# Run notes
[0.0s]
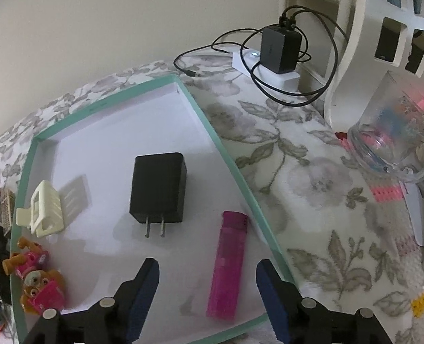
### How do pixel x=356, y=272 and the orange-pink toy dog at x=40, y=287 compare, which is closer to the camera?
orange-pink toy dog at x=40, y=287

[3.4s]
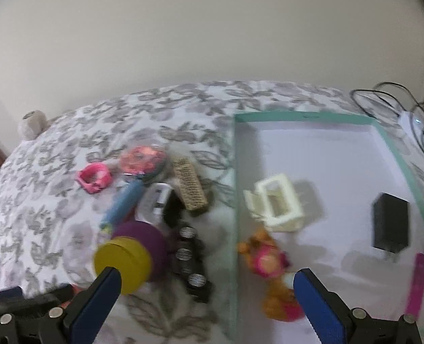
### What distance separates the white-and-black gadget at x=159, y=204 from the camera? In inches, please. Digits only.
7.7

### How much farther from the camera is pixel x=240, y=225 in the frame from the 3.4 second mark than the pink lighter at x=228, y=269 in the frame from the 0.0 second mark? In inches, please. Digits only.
2.6

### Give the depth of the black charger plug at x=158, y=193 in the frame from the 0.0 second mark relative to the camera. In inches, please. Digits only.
5.9

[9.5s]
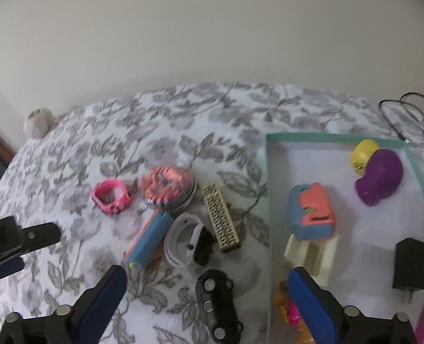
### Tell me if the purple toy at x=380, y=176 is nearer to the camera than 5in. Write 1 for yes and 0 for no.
0

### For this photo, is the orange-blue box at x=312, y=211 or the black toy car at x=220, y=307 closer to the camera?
black toy car

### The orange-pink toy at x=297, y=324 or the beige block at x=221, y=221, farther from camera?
beige block

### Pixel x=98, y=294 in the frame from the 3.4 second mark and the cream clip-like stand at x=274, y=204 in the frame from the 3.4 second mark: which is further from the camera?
cream clip-like stand at x=274, y=204 in the frame from the 3.4 second mark

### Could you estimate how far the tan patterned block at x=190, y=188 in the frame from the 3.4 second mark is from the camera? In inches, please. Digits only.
8.8

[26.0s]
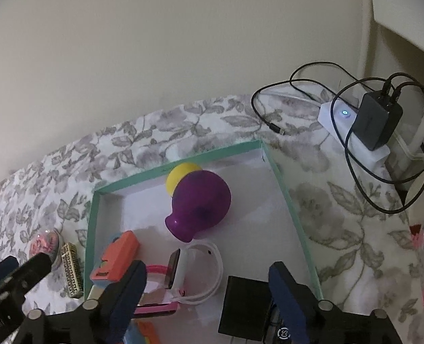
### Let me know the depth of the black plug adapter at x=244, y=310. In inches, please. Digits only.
5.3

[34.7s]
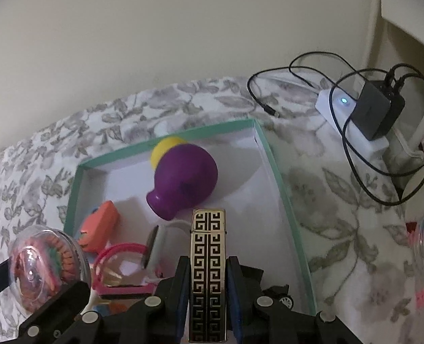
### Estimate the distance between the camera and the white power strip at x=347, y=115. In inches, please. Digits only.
8.6

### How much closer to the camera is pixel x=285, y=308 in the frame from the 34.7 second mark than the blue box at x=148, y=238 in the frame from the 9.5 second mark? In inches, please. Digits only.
4.9

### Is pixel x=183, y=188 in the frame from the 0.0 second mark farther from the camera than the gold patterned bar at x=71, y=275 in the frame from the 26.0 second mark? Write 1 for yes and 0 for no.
0

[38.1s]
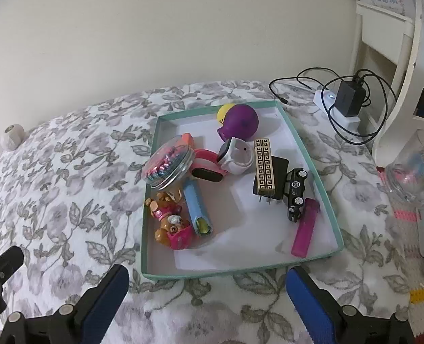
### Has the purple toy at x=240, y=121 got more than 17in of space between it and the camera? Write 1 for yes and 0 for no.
0

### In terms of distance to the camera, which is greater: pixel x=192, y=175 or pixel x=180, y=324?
pixel x=192, y=175

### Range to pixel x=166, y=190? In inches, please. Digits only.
9.6

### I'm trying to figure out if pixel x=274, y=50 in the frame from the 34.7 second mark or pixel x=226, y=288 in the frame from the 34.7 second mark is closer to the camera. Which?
pixel x=226, y=288 in the frame from the 34.7 second mark

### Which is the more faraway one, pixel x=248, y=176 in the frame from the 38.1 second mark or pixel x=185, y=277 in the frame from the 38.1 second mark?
pixel x=248, y=176 in the frame from the 38.1 second mark

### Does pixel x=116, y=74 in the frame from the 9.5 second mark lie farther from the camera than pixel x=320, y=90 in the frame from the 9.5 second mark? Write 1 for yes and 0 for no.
1

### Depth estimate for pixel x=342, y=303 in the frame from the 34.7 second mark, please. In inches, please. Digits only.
5.1

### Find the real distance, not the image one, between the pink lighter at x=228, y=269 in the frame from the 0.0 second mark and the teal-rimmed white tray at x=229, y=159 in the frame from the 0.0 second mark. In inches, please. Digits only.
3.3

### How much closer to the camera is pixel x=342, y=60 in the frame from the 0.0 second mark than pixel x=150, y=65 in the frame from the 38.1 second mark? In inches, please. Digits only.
12.8

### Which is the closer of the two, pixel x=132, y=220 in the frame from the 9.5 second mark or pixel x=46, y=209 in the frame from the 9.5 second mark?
pixel x=132, y=220 in the frame from the 9.5 second mark

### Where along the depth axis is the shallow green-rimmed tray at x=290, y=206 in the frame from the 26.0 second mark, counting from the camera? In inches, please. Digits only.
7.3

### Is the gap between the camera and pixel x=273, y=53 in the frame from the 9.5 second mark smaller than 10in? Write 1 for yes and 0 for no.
0

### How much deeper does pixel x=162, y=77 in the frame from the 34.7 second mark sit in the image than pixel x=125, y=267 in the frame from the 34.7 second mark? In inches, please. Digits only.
8.0

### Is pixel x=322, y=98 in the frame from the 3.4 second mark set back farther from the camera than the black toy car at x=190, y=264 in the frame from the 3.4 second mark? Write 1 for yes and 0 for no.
1

